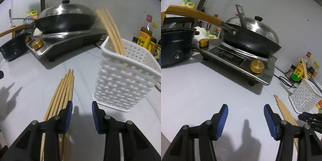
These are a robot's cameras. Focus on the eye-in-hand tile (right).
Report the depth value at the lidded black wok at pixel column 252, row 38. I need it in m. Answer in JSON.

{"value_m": 0.255}

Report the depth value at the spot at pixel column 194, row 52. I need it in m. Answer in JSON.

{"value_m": 0.369}

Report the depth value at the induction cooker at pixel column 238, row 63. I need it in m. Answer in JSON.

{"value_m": 0.251}

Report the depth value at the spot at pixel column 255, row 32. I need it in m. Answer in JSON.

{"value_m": 0.261}

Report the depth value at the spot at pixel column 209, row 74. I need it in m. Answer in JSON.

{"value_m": 0.272}

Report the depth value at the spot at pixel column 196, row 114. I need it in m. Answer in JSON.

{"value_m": 0.144}

